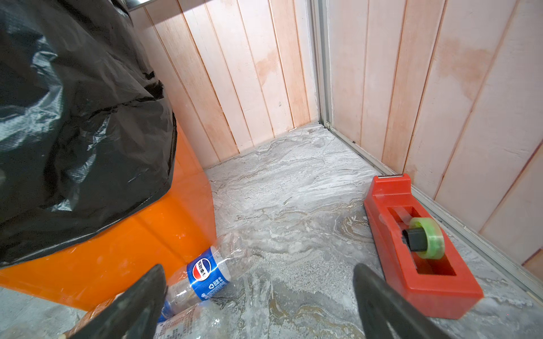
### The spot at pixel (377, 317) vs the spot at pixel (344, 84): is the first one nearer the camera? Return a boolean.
true

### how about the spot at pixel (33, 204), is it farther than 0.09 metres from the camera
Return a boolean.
true

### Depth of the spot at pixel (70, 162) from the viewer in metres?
0.167 metres

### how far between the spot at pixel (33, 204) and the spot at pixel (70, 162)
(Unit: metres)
0.047 metres

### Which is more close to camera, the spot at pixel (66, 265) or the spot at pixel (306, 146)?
the spot at pixel (66, 265)

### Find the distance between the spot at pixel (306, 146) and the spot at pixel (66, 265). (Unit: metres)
0.472 metres

